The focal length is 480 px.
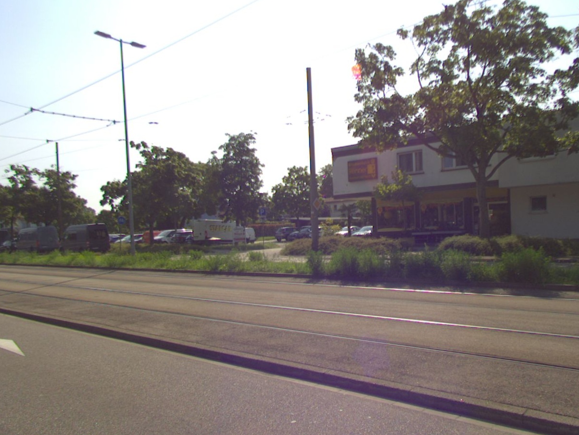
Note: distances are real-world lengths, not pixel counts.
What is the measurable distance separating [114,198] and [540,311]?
1575 inches

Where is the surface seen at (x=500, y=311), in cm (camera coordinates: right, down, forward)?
(344, 148, 754)

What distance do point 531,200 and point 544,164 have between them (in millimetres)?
3174

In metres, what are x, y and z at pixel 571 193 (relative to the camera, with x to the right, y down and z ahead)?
(15.83, -1.33, 26.09)

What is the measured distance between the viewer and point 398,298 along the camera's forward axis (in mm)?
9512

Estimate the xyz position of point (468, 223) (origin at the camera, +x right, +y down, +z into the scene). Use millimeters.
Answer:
(11520, 401, 30110)

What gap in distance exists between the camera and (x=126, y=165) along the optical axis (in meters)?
22.4

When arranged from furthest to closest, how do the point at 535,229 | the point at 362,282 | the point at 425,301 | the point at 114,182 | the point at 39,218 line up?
the point at 39,218, the point at 114,182, the point at 535,229, the point at 362,282, the point at 425,301

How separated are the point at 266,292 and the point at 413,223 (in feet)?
75.6

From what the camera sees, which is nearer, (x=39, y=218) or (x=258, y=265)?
(x=258, y=265)

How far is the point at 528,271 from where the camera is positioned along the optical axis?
9.88 m

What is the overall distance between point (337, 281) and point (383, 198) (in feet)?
53.7

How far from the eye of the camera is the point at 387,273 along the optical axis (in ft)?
40.0

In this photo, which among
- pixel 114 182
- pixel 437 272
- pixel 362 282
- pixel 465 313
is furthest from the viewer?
pixel 114 182

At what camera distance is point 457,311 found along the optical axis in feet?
25.3

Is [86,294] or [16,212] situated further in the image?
[16,212]

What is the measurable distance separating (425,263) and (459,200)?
2050 centimetres

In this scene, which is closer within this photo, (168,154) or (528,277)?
(528,277)

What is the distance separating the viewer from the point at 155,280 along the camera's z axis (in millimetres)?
16496

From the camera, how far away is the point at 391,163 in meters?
31.8

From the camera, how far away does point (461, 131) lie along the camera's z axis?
64.9ft

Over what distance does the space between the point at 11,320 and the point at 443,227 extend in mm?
26064

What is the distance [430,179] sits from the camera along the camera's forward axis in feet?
98.1
